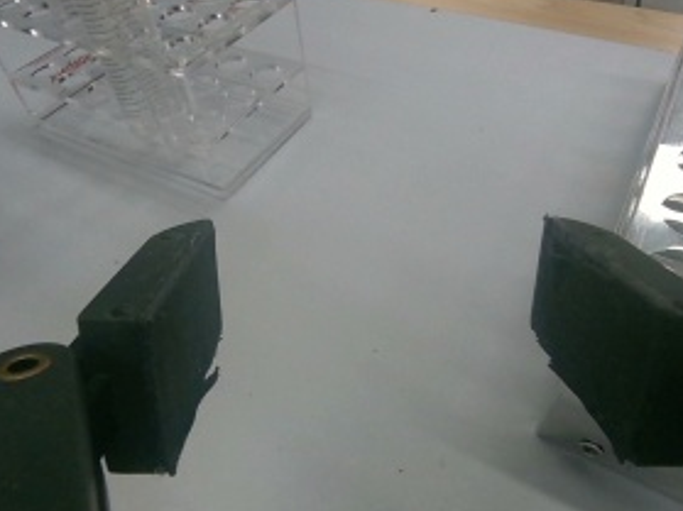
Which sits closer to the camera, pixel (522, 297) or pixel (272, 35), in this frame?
Pixel (522, 297)
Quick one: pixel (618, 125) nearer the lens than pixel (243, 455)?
Nope
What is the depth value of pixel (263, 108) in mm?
Around 311 millimetres
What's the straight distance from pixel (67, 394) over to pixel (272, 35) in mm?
Around 358 millimetres
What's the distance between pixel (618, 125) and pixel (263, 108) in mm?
Around 196 millimetres
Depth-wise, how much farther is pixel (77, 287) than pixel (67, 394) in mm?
Around 174 millimetres
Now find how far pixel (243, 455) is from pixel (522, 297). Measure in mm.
Around 124 millimetres
